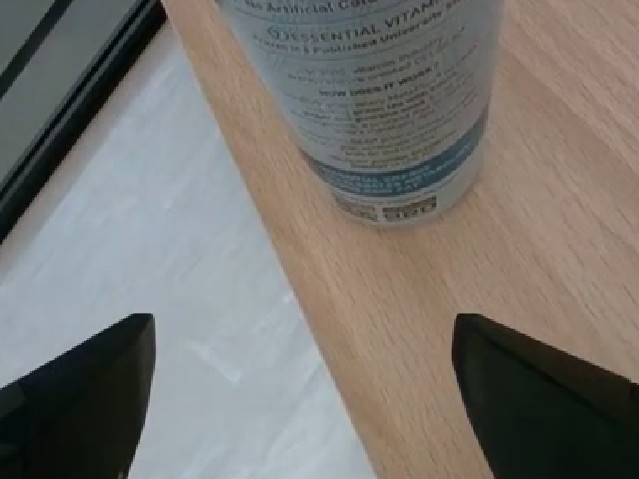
Between pixel x=525, y=89 and pixel x=95, y=173, the one more in the foreground is pixel x=525, y=89.
Pixel x=559, y=170 appears at a camera distance of 180 millimetres.
From pixel x=219, y=437 to pixel x=355, y=310 it is 188 millimetres.
From the lens, pixel x=118, y=167 is about 399 millimetres away.
